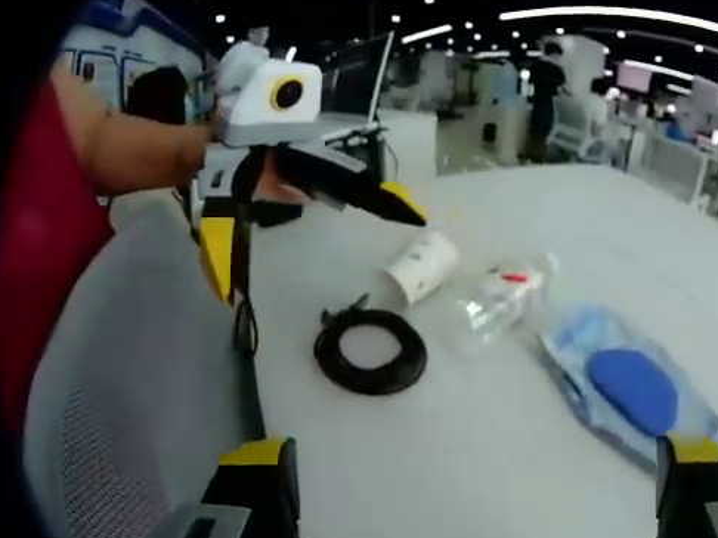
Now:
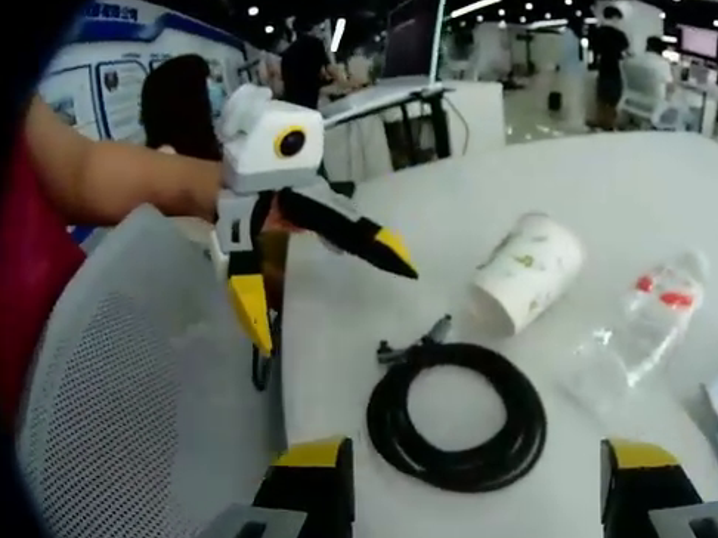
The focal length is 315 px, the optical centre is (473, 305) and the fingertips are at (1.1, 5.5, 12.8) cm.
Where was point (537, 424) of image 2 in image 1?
[420, 355]
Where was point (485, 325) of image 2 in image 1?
[391, 299]
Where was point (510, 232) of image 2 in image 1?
[410, 240]
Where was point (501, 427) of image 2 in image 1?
[397, 355]
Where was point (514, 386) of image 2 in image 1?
[407, 334]
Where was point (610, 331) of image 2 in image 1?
[468, 300]
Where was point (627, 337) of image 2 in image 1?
[480, 304]
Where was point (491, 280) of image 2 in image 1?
[395, 268]
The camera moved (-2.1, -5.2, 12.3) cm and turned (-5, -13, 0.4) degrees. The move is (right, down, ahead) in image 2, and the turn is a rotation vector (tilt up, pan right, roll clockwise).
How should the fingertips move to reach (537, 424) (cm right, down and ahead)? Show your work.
Same point in image 1: (420, 355)
Lens distortion: too large to triangulate
Estimated depth ≈ 17.9 cm
Right of the camera ≈ 3.9 cm
Down from the camera ≈ 7.2 cm
Offset = (right, down, depth) - fingertips = (3.9, 7.2, 17.9) - (1.1, 5.5, 12.8) = (2.8, 1.7, 5.1) cm
Is that point where the fingertips would close? no
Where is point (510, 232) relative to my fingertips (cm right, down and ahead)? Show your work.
Same point in image 1: (410, 240)
Lens distortion: too large to triangulate
Estimated depth ≈ 23.6 cm
Right of the camera = (x - centre x) × depth / focal length = (510 - 473) × 23.6 / 315 = 2.8 cm
Down from the camera = (y - centre y) × depth / focal length = (232 - 305) × 23.6 / 315 = -5.5 cm
Offset = (right, down, depth) - fingertips = (2.8, -5.5, 23.6) - (1.1, 5.5, 12.8) = (1.7, -11.0, 10.8) cm
Is that point where the fingertips would close? no
